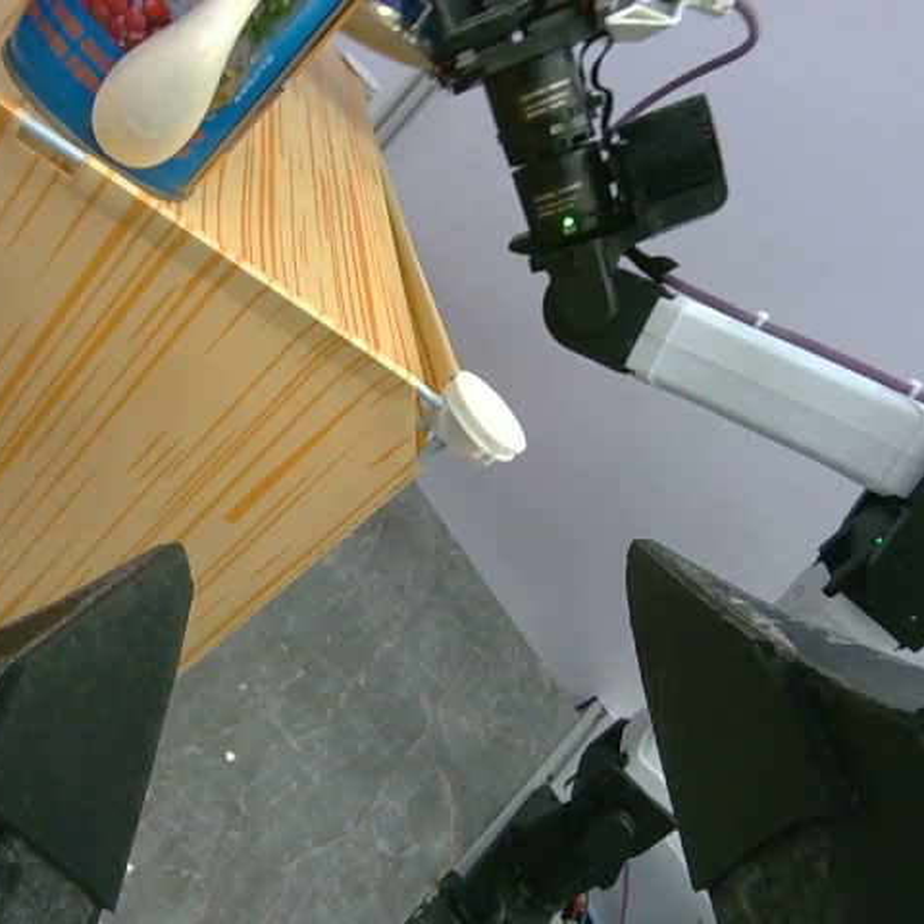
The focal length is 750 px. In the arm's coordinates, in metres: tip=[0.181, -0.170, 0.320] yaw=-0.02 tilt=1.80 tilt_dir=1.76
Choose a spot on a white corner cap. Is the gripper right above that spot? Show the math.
White corner cap: at (482, 420)
Where the gripper would land: below the picture
Error right in the picture ≈ 0.037 m
Error up in the picture ≈ 0.104 m
Picture right, in the arm's axes = (cos(yaw), sin(yaw)) = (cos(-0.02), sin(-0.02)) = (1.000, -0.020)
Picture up, in the arm's axes = (-sin(yaw), cos(yaw)) = (0.020, 1.000)
Move = error right × picture right + error up × picture up = 0.037 × (1.000, -0.020) + 0.104 × (0.020, 1.000) = (0.039, 0.103) m
Target = tip + move = (0.181, -0.170) + (0.039, 0.103) = (0.220, -0.067) m
Distance to move = √(0.039² + 0.103²) = 0.110 m
Lined up (within 0.02 m)? 0.110 ≥ 0.02, so no
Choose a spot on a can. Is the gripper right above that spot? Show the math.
Can: at (83, 81)
Where the gripper would land: below the picture
Error right in the picture ≈ -0.113 m
Error up in the picture ≈ 0.104 m
Picture right, in the arm's axes = (cos(yaw), sin(yaw)) = (cos(-0.02), sin(-0.02)) = (1.000, -0.020)
Picture up, in the arm's axes = (-sin(yaw), cos(yaw)) = (0.020, 1.000)
Move = error right × picture right + error up × picture up = -0.113 × (1.000, -0.020) + 0.104 × (0.020, 1.000) = (-0.111, 0.106) m
Target = tip + move = (0.181, -0.170) + (-0.111, 0.106) = (0.070, -0.064) m
Distance to move = √((-0.111)² + 0.106²) = 0.153 m
Lined up (within 0.02 m)? 0.153 ≥ 0.02, so no
